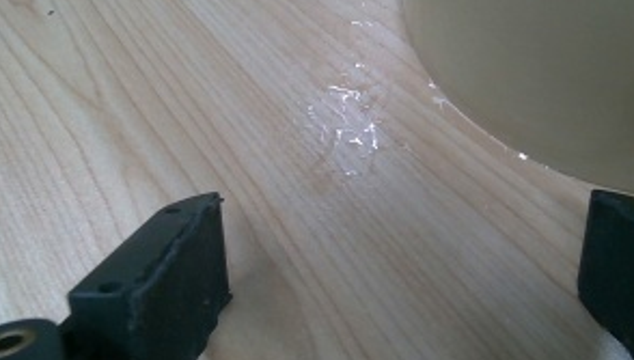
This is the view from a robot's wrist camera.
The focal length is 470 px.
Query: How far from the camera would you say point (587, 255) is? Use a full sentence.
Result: Point (587, 255) appears at a camera distance of 0.083 metres.
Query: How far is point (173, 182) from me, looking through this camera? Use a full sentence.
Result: The depth of point (173, 182) is 0.120 metres.
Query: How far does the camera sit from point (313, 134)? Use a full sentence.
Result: Along the camera's viewing axis, point (313, 134) is 0.123 metres out.
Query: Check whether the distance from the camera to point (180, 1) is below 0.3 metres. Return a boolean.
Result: True
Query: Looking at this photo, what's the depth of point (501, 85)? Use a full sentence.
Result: The camera is separated from point (501, 85) by 0.105 metres.
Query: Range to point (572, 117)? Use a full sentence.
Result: The estimated depth of point (572, 117) from the camera is 0.097 metres.
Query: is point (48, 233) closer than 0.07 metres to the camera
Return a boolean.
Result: False
